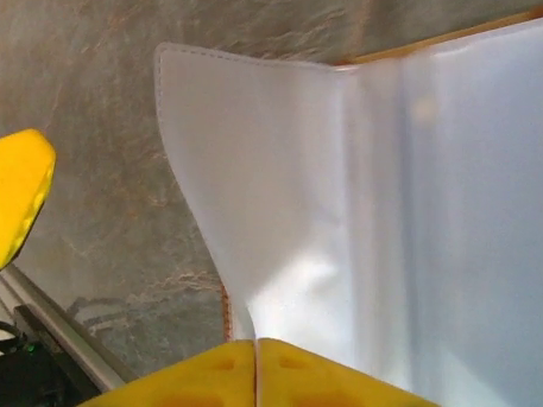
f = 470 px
Question: What's the z-distance of pixel (317,172) from the camera in centimetres? No need to be exact.
Answer: 12 cm

Question: How much distance separates the camera from pixel (346,37) in centimetres? No need to be exact.
Answer: 13 cm

Question: Let me know the depth of pixel (11,71). Measure in centimetres. No need to be exact.
Answer: 42 cm

